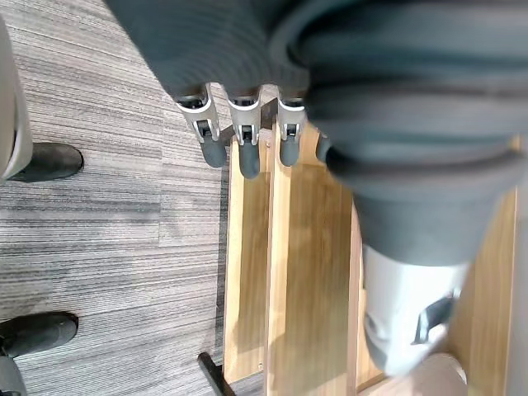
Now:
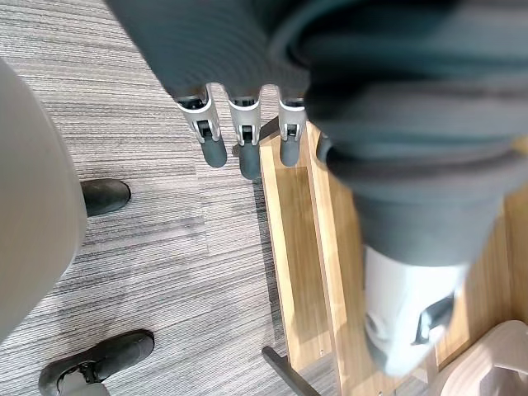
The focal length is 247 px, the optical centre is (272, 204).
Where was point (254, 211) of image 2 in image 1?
[217, 209]
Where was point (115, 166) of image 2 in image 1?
[73, 133]
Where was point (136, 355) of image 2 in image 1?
[53, 338]
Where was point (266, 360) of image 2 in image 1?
[200, 367]
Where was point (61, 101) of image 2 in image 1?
[31, 55]
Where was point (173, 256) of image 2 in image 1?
[118, 240]
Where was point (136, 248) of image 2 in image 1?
[78, 224]
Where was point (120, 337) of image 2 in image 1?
[40, 316]
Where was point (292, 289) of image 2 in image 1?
[239, 295]
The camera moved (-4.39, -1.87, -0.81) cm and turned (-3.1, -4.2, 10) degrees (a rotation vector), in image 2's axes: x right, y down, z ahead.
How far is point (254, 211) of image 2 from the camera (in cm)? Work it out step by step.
In image 1: (217, 209)
Lens distortion: small
Corrected for the turn = (217, 209) rotated by (3.1, 4.2, -10) degrees = (236, 203)
Shift in x = 236 - 254 = -18 px
Pixels from centre = 236 - 272 = -36 px
Depth = (focal length · move right - pixels from centre · move ahead) / shift = (247 · (-4.39) - (-36) · (-0.81)) / (-18) = (-1084.33 - 29.16) / (-18) = -1113.49 / (-18) = 61.9 cm
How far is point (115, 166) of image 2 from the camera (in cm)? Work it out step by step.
In image 1: (73, 133)
Lens distortion: small
Corrected for the turn = (73, 133) rotated by (3.1, 4.2, -10) degrees = (89, 156)
Shift in x = 89 - 115 = -26 px
Pixels from centre = 89 - 272 = -183 px
Depth = (focal length · move right - pixels from centre · move ahead) / shift = (247 · (-4.39) - (-183) · (-0.81)) / (-26) = (-1084.33 - 148.23) / (-26) = -1232.56 / (-26) = 47.4 cm
